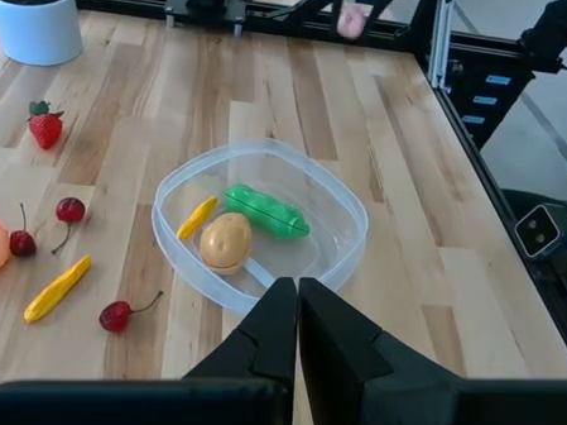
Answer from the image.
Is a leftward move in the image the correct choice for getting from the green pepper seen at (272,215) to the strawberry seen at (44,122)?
yes
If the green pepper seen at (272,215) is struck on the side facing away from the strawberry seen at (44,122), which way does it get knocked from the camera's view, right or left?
left
